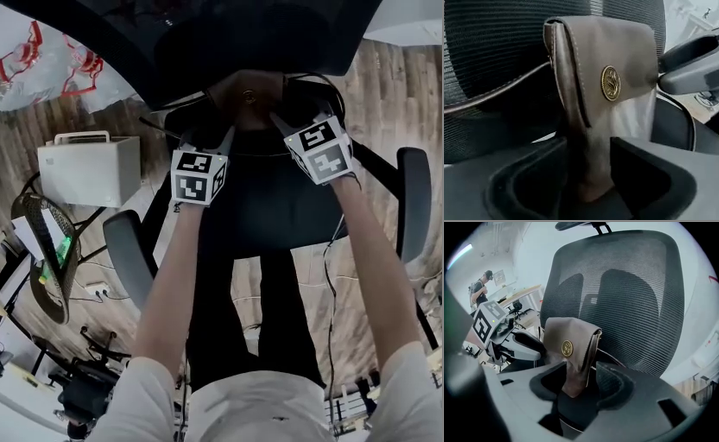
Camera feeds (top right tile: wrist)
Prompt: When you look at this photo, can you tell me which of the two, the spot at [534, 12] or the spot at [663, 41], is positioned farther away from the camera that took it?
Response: The spot at [663, 41].

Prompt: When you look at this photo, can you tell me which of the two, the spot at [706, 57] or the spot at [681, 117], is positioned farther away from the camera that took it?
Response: The spot at [681, 117].

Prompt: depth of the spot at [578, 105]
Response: Approximately 10.7 centimeters.

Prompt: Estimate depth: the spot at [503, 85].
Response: Approximately 12.0 centimeters.

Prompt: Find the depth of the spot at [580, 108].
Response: Approximately 10.8 centimeters.

